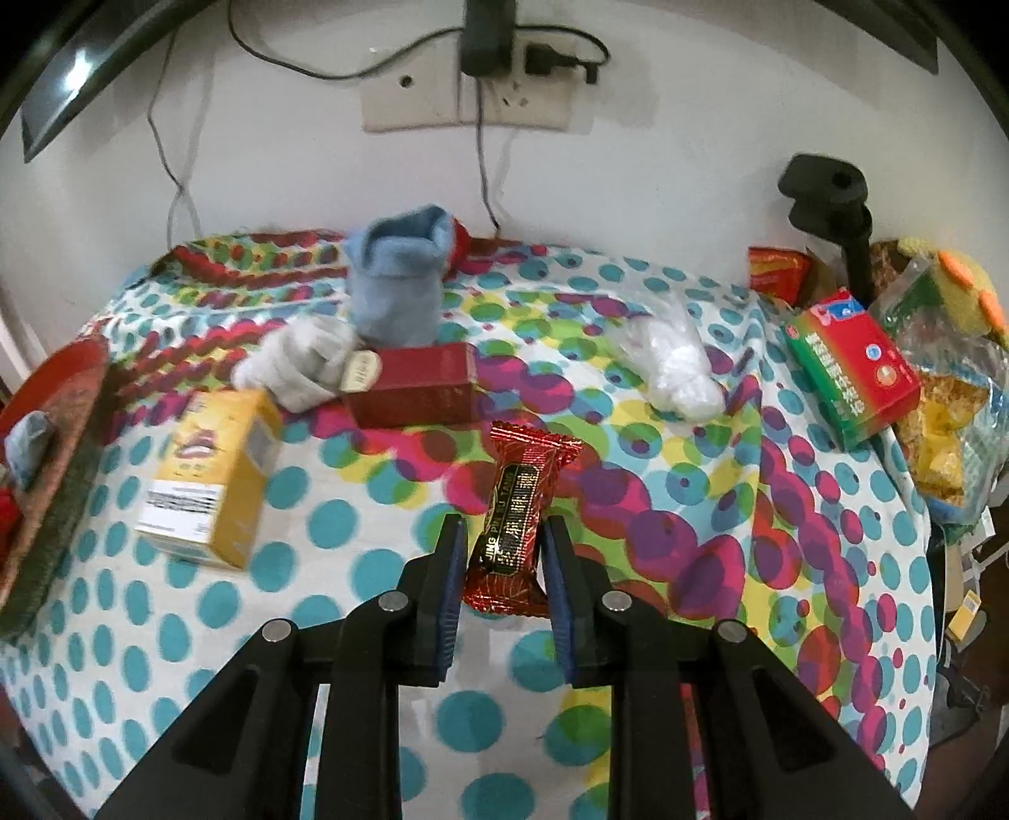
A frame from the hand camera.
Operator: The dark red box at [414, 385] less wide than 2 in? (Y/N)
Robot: Y
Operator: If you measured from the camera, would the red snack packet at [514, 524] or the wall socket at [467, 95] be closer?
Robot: red snack packet
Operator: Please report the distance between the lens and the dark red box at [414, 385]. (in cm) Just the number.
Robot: 17.0
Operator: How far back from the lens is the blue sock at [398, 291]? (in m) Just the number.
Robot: 0.184
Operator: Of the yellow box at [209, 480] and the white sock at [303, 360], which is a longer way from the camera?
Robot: white sock
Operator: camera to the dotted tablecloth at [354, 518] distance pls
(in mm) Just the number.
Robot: 156
